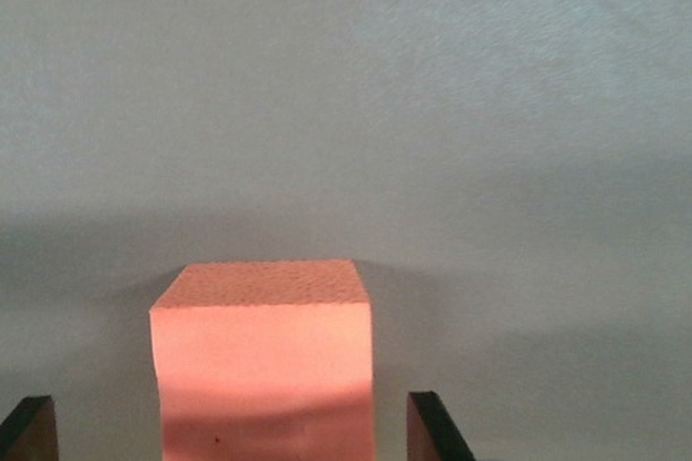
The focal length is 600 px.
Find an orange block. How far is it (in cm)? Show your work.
Position in the image: (261, 343)
Endpoints: (161, 398), (372, 390)
Span in pixels = sqrt((372 - 161)^2 + (398 - 390)^2) = 211 px
True span: about 5.7 cm
Depth = focal length * true span / span in pixels = 600 * 5.7 / 211 = 16.2 cm
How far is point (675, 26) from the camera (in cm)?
20.4
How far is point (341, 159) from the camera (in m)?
0.214
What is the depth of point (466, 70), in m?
0.209
